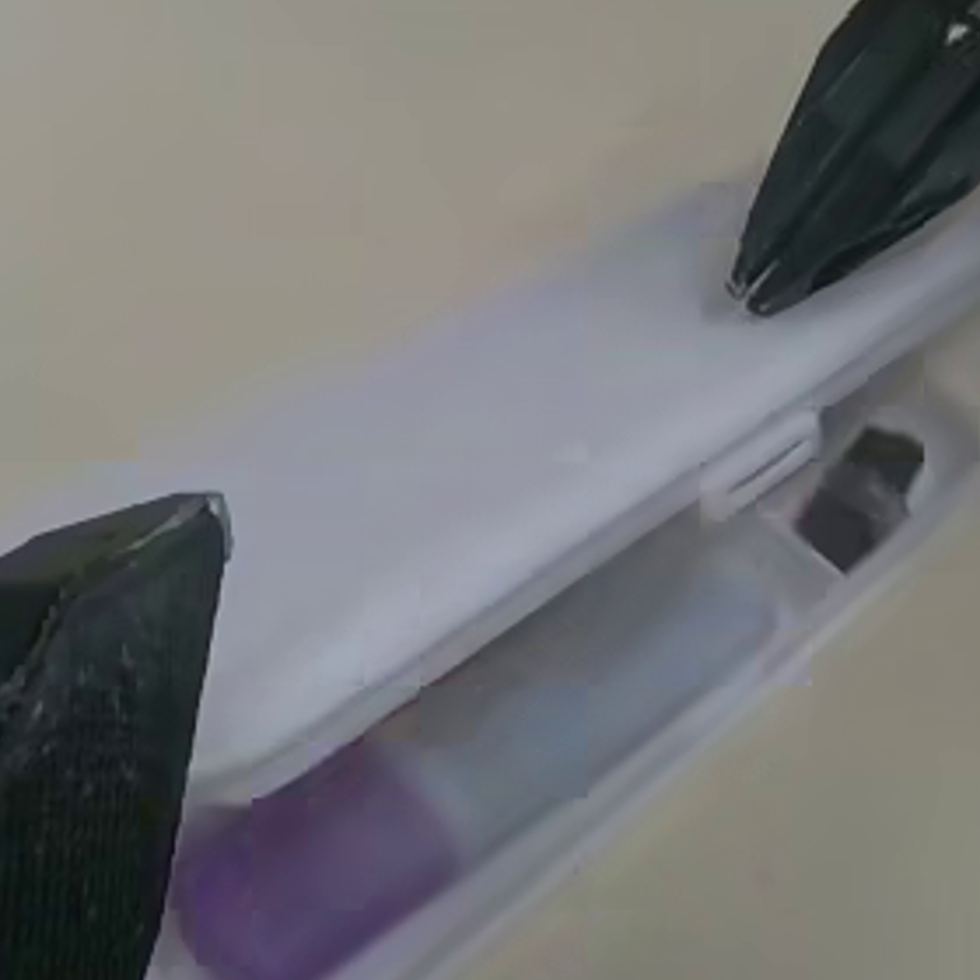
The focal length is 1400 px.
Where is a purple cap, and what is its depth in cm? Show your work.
Position in the image: (295, 880)
Edge pixels: (191, 951), (412, 785)
Apparent size = √((412 − 191)² + (951 − 785)²) = 276 px
Actual size ≈ 4.0 cm
Distance = focal length × actual size / apparent size = 1400 × 4.0 / 276 = 20.3 cm
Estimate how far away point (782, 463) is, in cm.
24.4
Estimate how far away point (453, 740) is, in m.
0.222
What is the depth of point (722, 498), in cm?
23.4
